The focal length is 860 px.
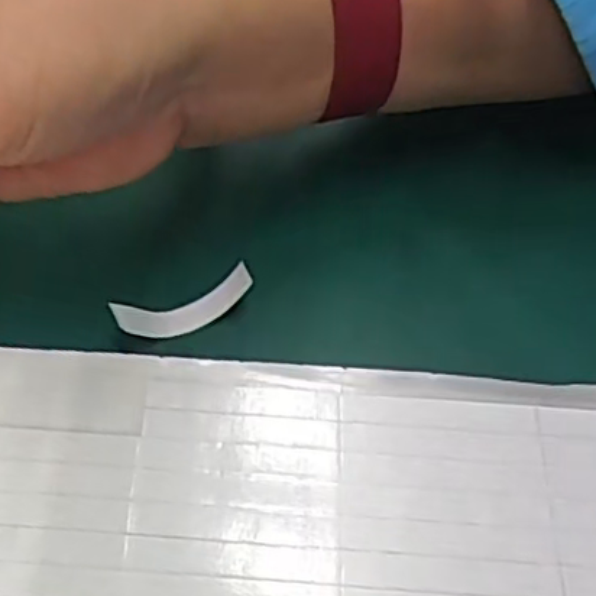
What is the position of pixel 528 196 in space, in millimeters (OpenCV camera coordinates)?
(69, -31, 271)

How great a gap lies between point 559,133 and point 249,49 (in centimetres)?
11.8

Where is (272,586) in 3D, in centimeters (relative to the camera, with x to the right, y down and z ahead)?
(-0.6, 6.5, 19.2)

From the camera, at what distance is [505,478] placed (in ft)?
0.70

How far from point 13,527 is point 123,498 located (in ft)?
0.09

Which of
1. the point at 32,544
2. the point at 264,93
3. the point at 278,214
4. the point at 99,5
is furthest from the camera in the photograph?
the point at 278,214

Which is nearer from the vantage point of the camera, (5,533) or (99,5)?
(99,5)

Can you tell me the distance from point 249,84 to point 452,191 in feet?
0.28

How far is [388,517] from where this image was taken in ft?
0.67

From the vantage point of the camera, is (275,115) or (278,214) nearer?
(275,115)

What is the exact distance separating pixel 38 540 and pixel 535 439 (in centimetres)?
12.3

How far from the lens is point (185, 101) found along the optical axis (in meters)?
0.20

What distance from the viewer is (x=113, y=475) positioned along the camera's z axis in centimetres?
20.2

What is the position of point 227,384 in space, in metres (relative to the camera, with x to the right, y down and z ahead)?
(-0.018, 0.022, 0.219)

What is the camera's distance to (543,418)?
22.3 centimetres

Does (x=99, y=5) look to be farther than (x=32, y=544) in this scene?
No

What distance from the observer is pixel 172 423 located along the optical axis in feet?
0.69

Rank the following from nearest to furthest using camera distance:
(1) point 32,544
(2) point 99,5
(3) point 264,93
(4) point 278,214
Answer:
1. (2) point 99,5
2. (1) point 32,544
3. (3) point 264,93
4. (4) point 278,214

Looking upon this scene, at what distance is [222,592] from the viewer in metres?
0.19

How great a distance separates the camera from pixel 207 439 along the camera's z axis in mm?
209

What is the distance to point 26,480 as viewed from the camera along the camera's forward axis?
0.653ft

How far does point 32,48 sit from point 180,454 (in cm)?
9.9

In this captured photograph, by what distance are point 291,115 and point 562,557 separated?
0.409ft
